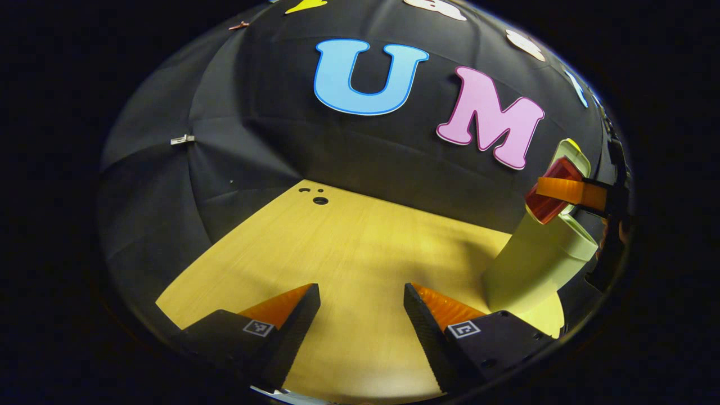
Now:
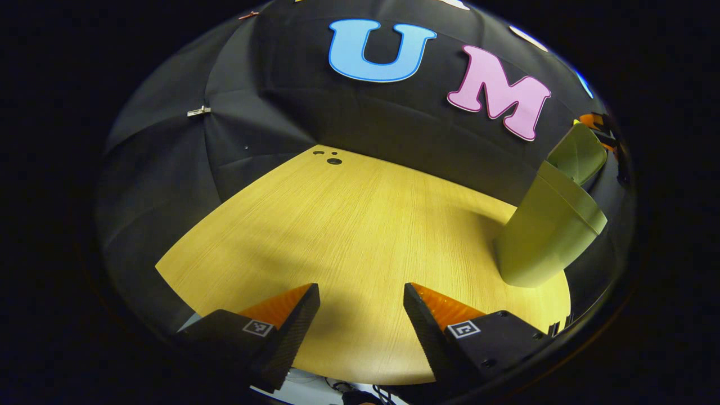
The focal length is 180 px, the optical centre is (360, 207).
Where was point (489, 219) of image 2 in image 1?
[480, 252]
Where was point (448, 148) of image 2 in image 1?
[436, 183]
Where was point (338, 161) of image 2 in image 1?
[324, 200]
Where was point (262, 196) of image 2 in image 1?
[248, 242]
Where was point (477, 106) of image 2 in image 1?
[467, 138]
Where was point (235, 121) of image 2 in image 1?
[220, 153]
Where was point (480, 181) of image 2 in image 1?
[469, 213]
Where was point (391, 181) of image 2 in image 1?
[378, 221]
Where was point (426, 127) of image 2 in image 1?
[414, 163]
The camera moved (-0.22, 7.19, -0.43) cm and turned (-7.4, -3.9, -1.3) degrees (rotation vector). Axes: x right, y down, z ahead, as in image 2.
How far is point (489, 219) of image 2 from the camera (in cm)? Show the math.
Match in image 1: (480, 252)
Lens distortion: too large to triangulate
Depth ≈ 50.1 cm
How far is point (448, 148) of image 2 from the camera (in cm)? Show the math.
Match in image 1: (436, 183)
Lens distortion: too large to triangulate
Depth ≈ 53.1 cm
